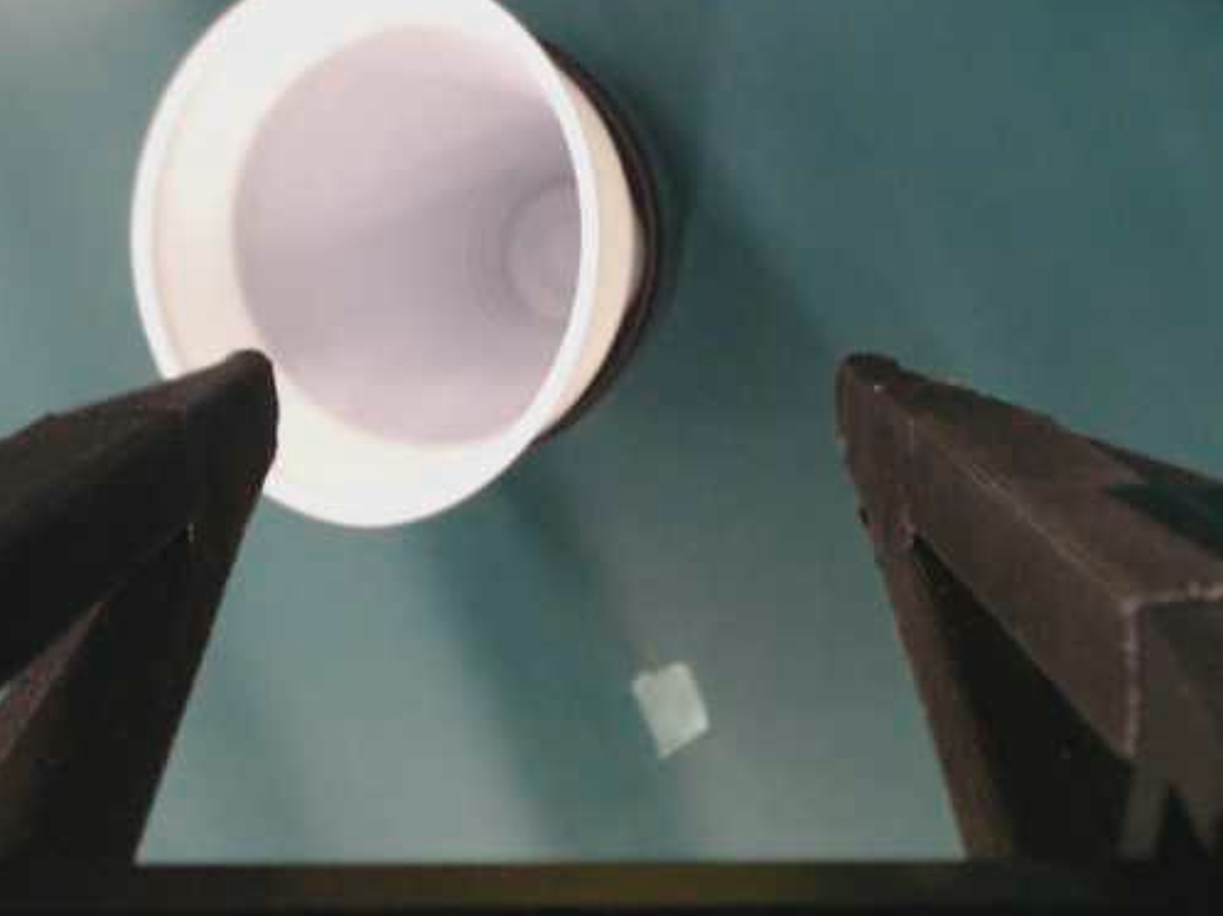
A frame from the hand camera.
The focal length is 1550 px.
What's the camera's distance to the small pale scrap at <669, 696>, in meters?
0.320 m.
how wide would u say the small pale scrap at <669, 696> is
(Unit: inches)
0.5 in.
